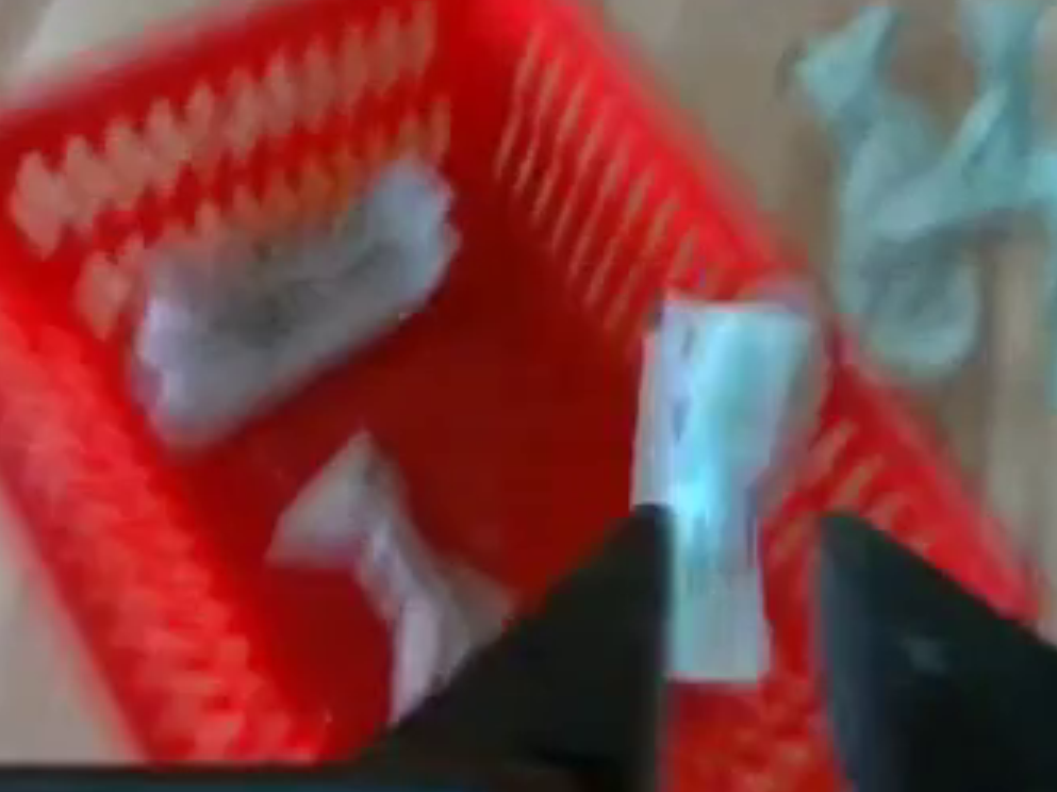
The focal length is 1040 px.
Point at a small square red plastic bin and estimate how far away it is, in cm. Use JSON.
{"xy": [439, 59], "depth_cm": 19.6}
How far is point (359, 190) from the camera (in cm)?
20.5
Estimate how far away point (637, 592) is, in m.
0.086
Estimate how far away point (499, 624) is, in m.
0.187
